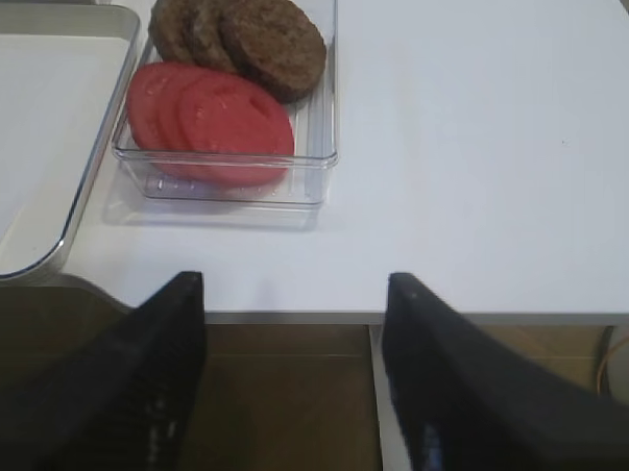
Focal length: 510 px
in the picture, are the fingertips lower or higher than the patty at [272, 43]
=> lower
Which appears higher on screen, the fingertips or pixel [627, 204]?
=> pixel [627, 204]
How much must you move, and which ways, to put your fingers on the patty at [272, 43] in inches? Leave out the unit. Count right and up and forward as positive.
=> -0.6, 1.7, 10.5
